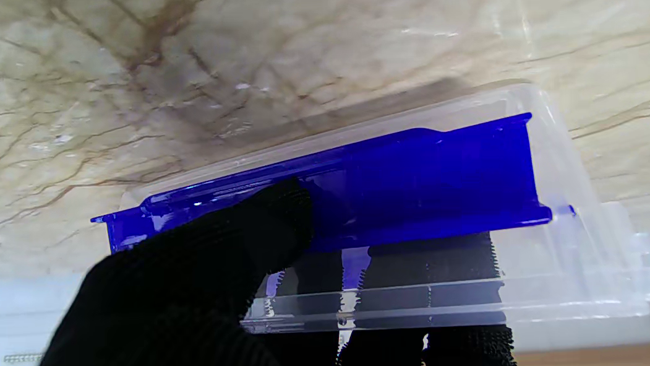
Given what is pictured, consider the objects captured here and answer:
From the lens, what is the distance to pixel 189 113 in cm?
11.2

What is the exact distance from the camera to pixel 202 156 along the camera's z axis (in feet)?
0.460

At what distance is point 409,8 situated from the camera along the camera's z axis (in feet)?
0.276

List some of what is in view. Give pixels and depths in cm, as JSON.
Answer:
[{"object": "blue handle", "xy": [413, 181], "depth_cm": 10.0}]

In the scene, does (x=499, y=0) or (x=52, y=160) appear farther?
(x=52, y=160)

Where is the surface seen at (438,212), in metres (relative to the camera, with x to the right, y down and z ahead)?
(0.031, 0.008, 0.098)

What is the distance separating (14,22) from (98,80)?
0.022 m

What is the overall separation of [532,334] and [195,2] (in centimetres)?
39.4

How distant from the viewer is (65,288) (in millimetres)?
386

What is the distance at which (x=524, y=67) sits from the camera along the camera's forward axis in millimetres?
108

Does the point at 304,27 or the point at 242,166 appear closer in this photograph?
the point at 304,27

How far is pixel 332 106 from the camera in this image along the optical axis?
0.116m

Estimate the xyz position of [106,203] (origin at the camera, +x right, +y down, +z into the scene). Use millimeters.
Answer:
(-124, 11, 180)

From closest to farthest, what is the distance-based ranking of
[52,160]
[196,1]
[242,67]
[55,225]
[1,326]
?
1. [196,1]
2. [242,67]
3. [52,160]
4. [55,225]
5. [1,326]

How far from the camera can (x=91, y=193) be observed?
0.544ft

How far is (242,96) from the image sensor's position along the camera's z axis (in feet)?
0.351

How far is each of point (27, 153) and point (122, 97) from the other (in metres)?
0.061

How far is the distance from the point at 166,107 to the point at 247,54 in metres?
0.036
